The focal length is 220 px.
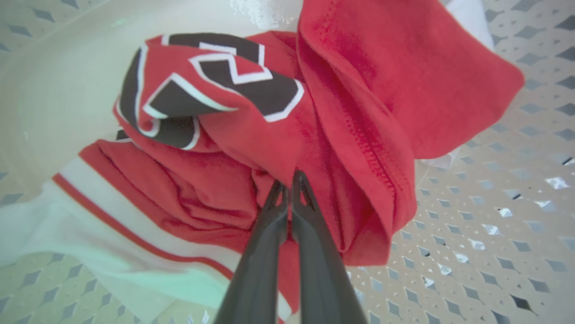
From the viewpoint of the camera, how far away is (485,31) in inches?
6.27
